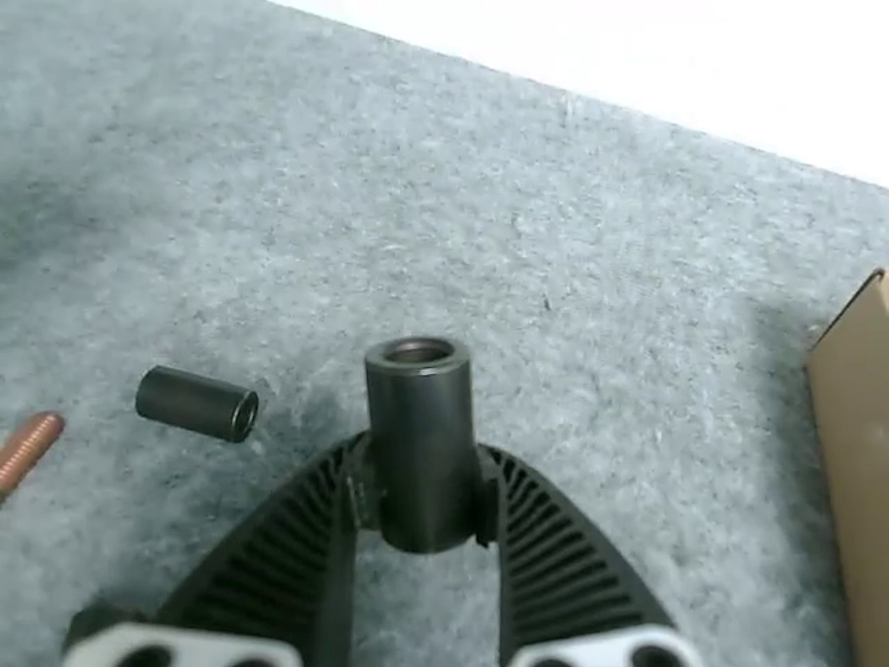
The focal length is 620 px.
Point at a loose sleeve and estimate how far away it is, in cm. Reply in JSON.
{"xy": [197, 402], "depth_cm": 19.6}
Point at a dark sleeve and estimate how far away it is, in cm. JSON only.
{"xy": [420, 431], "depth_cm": 10.8}
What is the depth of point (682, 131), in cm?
39.2
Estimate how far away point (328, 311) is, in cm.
24.6
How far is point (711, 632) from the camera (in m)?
0.18
